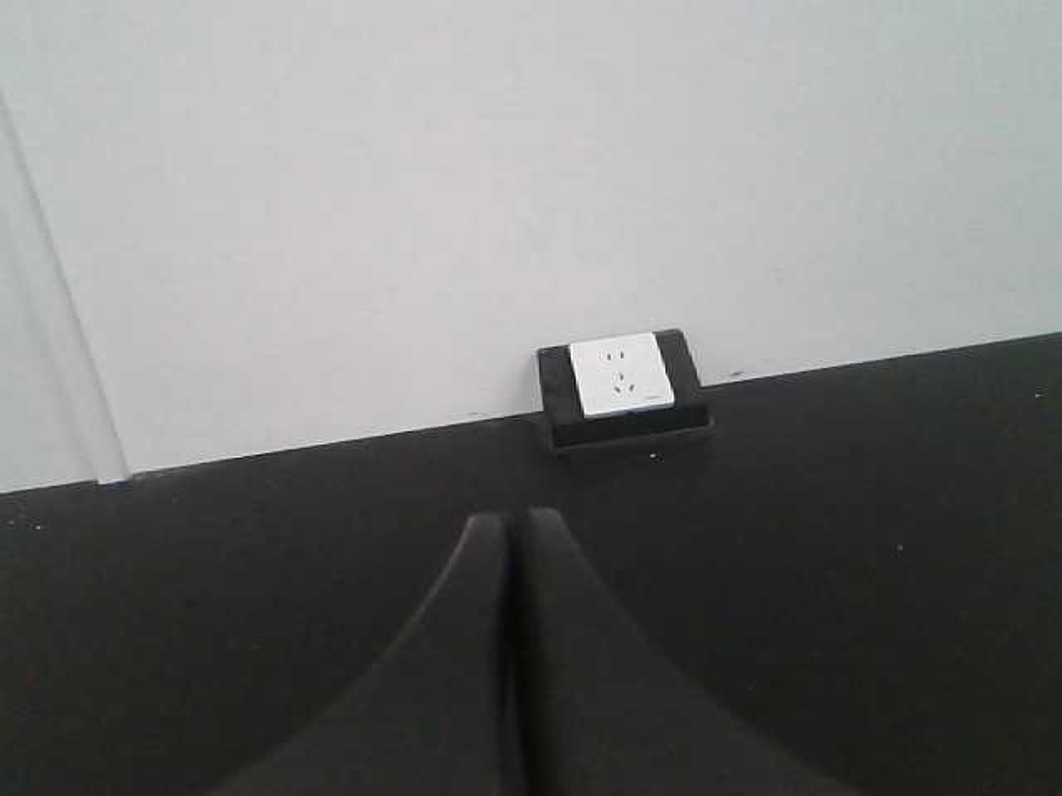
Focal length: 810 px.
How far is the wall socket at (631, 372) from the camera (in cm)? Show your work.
Actual size ≈ 8.5 cm
Endpoints: (577, 381), (665, 368)
Size in pixels = √((665 − 577)² + (381 − 368)²) = 89 px
Distance from the camera = focal length × actual size / size in pixels = 810 × 8.5 / 89 = 77.4 cm
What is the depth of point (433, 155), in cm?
72.9
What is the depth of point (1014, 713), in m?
0.409
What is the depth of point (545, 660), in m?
0.083
